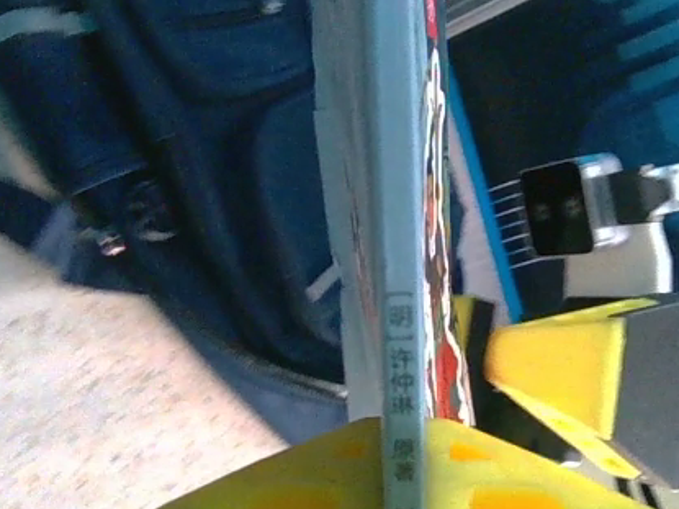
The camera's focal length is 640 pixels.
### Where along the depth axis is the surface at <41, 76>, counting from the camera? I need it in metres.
Approx. 0.297 metres.

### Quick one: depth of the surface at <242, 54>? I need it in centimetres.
Approx. 37.2 centimetres.

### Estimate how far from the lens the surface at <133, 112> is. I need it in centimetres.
Approx. 32.4 centimetres.

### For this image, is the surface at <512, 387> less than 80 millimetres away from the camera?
No.

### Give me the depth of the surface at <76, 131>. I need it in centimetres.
Approx. 30.3 centimetres.

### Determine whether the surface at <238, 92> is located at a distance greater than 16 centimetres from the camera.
Yes.

